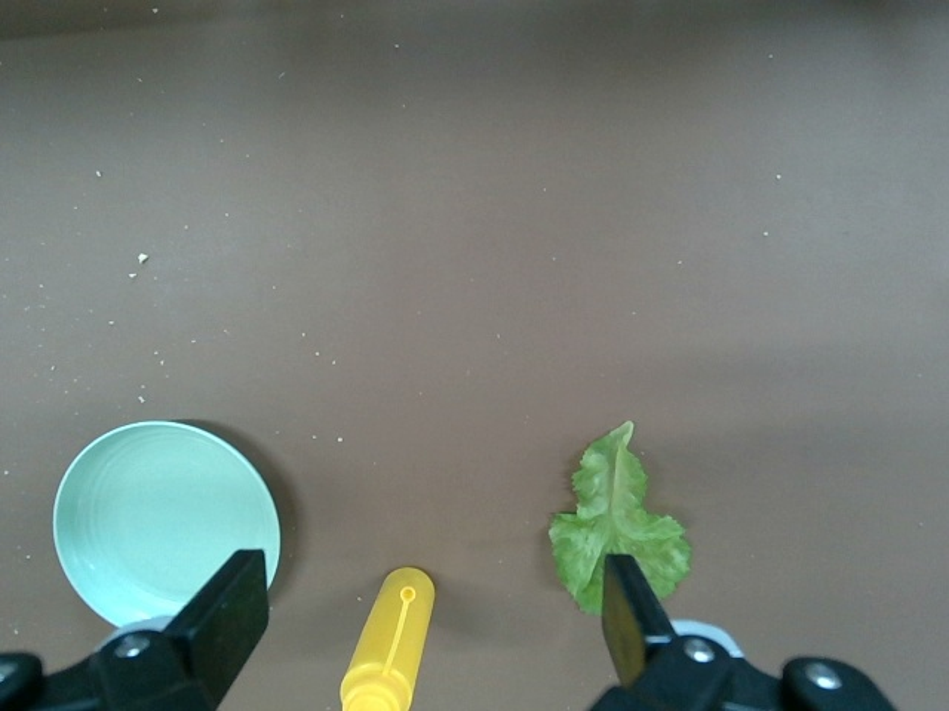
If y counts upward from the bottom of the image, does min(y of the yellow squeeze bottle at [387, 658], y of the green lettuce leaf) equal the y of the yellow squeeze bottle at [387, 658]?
Yes
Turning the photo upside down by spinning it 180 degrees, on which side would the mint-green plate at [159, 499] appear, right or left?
Right
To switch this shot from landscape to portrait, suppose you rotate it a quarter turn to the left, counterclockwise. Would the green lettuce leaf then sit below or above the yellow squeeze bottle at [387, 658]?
Above
